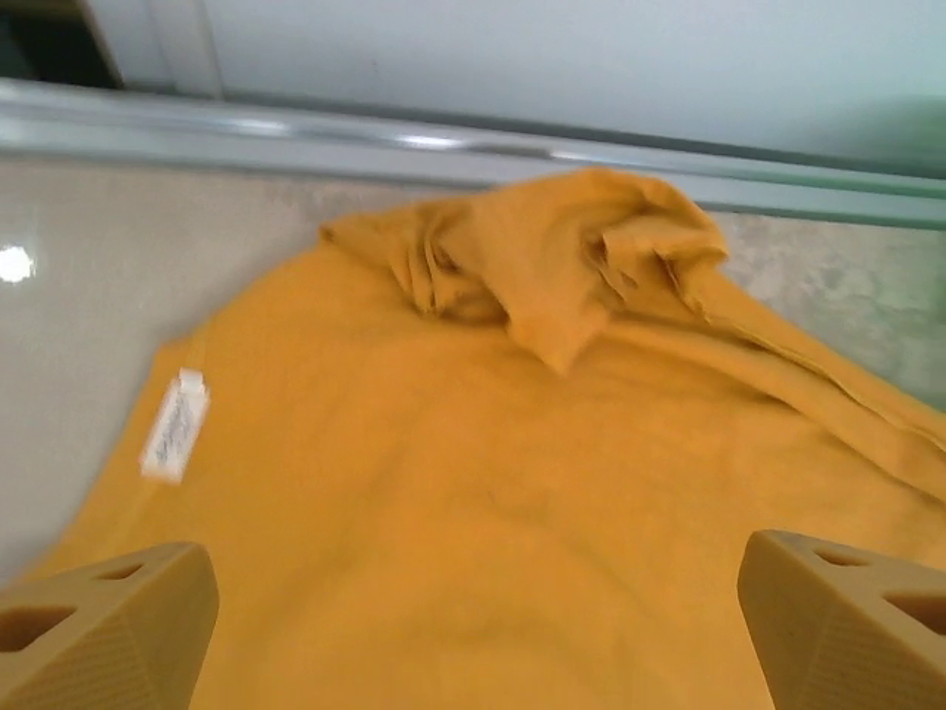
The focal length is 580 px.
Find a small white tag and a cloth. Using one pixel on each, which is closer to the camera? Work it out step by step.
Small white tag: pixel (172, 437), depth ≈ 25.9 cm
Cloth: pixel (504, 432), depth ≈ 29.4 cm
Depths: 25.9 < 29.4
Closer: small white tag
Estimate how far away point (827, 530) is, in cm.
31.7
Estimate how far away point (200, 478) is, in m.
0.256
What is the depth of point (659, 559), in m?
0.291
